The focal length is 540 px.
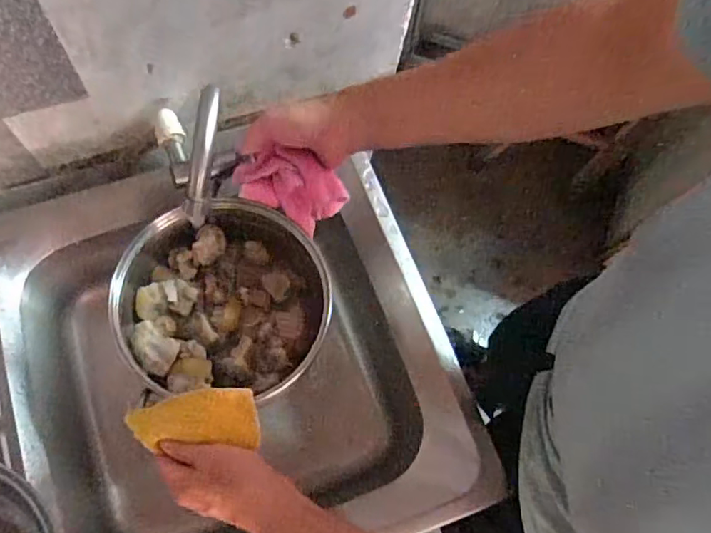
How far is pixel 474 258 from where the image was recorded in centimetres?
161.6

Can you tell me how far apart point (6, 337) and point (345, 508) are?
0.44m

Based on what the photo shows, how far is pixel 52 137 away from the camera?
590mm

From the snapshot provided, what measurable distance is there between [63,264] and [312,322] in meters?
0.35

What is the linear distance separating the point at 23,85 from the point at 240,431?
39.9 centimetres

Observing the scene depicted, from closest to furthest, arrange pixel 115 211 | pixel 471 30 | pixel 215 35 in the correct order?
1. pixel 215 35
2. pixel 115 211
3. pixel 471 30

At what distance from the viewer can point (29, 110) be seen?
53.9 cm

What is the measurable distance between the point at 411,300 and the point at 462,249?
966 millimetres

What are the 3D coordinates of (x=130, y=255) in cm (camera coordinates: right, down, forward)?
(-23.4, -1.1, 54.3)

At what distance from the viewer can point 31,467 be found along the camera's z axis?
550mm

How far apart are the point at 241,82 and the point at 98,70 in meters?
0.16

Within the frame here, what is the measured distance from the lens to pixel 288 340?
2.054ft

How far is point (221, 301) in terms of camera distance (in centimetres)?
63.0

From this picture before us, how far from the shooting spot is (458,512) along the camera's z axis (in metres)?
0.59

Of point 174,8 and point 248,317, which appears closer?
point 174,8

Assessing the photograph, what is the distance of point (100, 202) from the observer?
66.3 centimetres

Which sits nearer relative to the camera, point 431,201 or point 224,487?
point 224,487

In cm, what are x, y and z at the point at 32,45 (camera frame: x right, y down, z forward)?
(-29.7, -20.3, 47.3)

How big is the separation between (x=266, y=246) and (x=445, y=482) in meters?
0.34

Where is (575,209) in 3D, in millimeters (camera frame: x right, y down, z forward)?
(612, -158, 1624)

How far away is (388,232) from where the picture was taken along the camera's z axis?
693 millimetres

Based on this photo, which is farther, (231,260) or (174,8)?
(231,260)

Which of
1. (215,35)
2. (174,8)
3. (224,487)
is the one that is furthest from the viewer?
(215,35)
